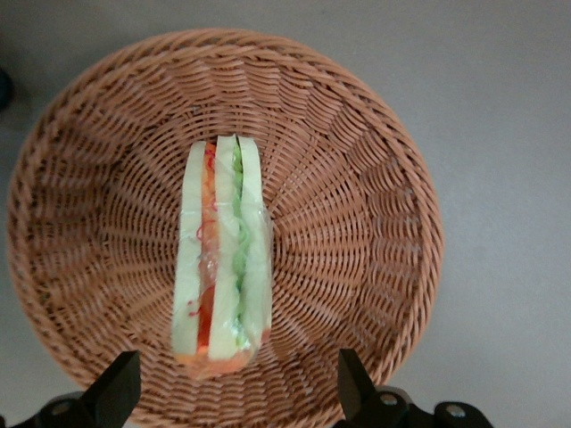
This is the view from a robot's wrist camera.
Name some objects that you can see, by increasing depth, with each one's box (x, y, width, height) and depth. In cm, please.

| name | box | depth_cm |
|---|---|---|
| wrapped sandwich | [171, 136, 101, 242] | 19.1 |
| brown wicker basket | [7, 29, 436, 398] | 26.2 |

